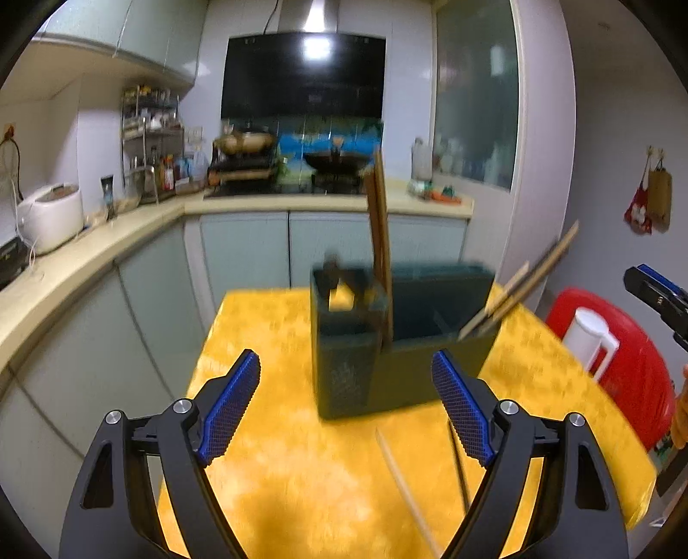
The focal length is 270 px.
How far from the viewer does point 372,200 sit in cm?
21.6

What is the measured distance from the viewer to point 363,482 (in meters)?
0.213

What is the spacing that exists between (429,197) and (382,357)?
3.390 ft

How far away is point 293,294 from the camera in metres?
0.536

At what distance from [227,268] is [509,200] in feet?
3.697

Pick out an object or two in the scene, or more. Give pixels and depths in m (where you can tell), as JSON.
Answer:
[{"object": "yellow table", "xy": [300, 473], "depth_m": 0.219}, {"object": "rice cooker", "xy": [51, 214]}, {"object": "dark chopstick", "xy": [459, 468], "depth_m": 0.219}, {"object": "kitchen counter", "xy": [107, 240]}, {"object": "pale chopstick", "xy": [403, 488], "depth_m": 0.205}, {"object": "white jug", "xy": [591, 339]}]

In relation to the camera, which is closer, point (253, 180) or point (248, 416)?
point (248, 416)

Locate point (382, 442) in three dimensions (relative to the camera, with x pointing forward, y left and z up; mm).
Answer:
(258, -44, -175)

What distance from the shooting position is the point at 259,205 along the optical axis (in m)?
0.931

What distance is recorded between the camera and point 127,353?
544mm

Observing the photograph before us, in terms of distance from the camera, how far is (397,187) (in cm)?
139.2

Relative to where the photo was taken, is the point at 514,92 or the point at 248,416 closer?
the point at 248,416

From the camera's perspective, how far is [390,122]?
51.16 inches

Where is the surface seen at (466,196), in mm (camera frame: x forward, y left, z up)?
(1049, -550, 399)

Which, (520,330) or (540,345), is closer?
(540,345)

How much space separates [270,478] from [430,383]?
20.5 centimetres

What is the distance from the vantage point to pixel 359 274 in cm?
27.0

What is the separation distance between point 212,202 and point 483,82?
1.238m
